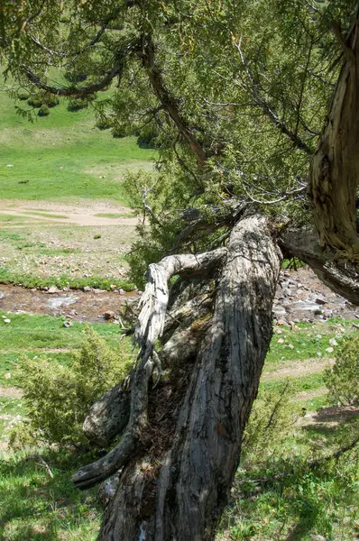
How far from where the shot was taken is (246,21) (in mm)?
9688

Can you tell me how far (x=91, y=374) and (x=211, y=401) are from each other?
5536mm

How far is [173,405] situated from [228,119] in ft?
23.2

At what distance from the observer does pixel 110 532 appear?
10.7ft

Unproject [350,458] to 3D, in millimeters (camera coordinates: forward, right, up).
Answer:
(7789, 2677, -2946)

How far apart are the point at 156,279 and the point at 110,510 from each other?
1.96 metres

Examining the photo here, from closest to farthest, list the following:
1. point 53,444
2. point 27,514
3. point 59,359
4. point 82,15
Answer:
point 27,514 → point 82,15 → point 53,444 → point 59,359

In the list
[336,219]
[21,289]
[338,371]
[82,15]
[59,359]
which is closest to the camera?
[336,219]

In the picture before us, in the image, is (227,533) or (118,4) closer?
(227,533)

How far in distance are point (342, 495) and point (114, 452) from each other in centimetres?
312

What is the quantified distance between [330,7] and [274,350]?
15.5m

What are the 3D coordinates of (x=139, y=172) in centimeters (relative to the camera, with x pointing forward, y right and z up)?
(1441, -116, 284)

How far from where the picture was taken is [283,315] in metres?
21.6

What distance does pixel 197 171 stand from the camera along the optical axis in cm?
1298

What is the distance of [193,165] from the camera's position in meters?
13.4

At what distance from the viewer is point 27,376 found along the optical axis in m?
8.51

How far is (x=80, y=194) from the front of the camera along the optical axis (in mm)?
39625

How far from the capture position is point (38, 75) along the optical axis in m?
9.41

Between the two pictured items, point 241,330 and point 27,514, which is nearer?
point 241,330

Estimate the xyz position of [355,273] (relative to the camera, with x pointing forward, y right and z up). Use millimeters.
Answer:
(6512, 2309, -41)

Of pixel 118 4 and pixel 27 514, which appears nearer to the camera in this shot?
pixel 27 514

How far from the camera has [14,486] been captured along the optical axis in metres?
6.86

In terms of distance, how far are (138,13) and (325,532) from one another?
7.43 meters
